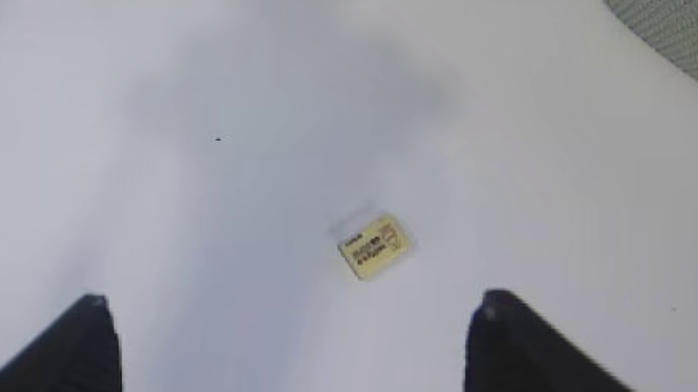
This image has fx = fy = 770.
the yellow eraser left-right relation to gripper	Right.
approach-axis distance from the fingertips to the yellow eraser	9.9 inches.
